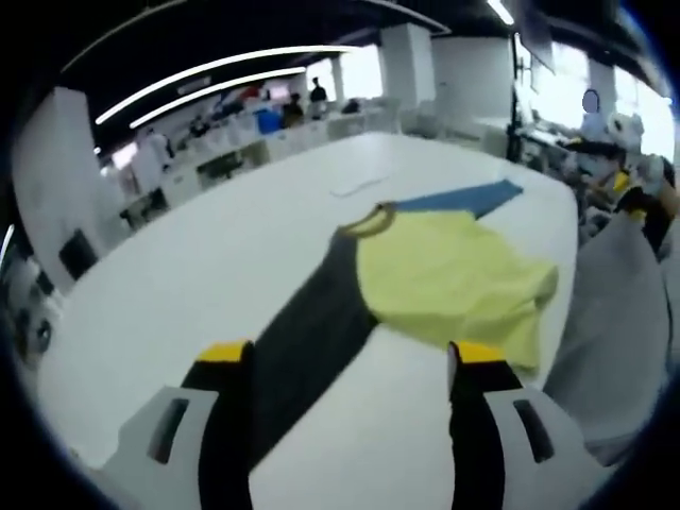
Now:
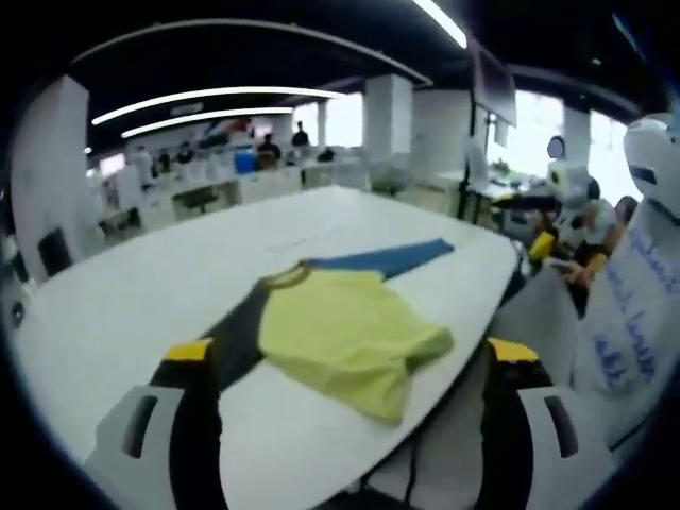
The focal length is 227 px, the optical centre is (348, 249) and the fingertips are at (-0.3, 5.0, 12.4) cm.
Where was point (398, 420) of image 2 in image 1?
[535, 369]
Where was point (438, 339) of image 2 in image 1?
[551, 277]
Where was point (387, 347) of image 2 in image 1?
[512, 289]
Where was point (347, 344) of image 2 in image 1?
[467, 290]
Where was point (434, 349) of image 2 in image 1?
[549, 288]
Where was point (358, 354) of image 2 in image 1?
[486, 299]
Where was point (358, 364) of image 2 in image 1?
[493, 311]
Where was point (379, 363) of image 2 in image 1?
[514, 307]
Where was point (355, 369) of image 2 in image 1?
[492, 316]
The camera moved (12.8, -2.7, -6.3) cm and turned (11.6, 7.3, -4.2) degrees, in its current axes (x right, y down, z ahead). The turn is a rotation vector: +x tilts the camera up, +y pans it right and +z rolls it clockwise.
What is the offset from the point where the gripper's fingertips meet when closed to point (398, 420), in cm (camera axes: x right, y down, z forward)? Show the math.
In image 1: (535, 369)
Lens distortion: too large to triangulate
Depth by eye ≈ 22.8 cm
Right of the camera ≈ 6.4 cm
Down from the camera ≈ 22.4 cm
From the fingertips = (right, down, depth) - fingertips = (6.4, 22.4, 22.8) - (-0.3, 5.0, 12.4) = (6.7, 17.4, 10.4) cm
Is that point where the fingertips would close? no
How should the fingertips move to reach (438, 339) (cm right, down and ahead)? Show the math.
In image 1: (551, 277)
Lens distortion: too large to triangulate
Depth by eye ≈ 32.4 cm
Right of the camera ≈ 14.4 cm
Down from the camera ≈ 14.5 cm
From the fingertips = (right, down, depth) - fingertips = (14.4, 14.5, 32.4) - (-0.3, 5.0, 12.4) = (14.7, 9.5, 20.0) cm
Is that point where the fingertips would close? no
